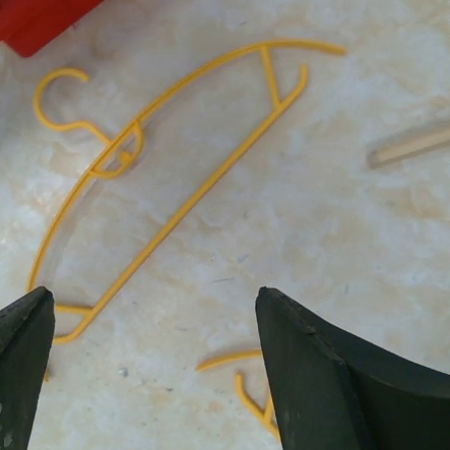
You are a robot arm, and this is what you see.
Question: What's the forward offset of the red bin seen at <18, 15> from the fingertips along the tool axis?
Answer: 11.1 inches

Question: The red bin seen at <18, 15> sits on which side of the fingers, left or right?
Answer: Left

